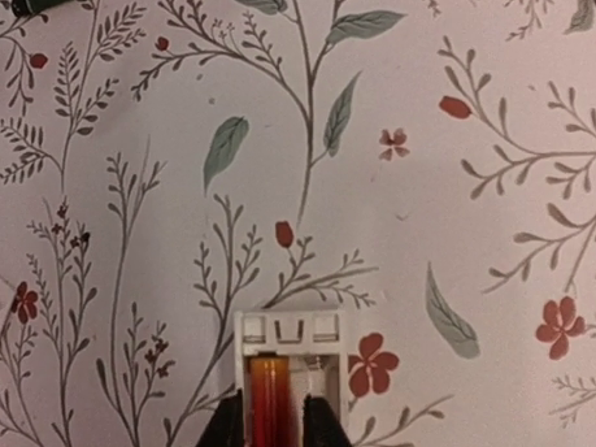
Could you work out the distance between the surface at 466,234 and the remote control @ 288,333 (centimetres)? Tell me briefly.

6.3 centimeters

distance camera the surface at 312,185
Give it in centimetres. Answer in a sentence.

The camera is 13.8 centimeters from the surface at 312,185.

If I'm looking through this camera, how far away is the remote control @ 288,333 (centimetres)? Tell me briefly.

Somewhere near 10.9 centimeters.

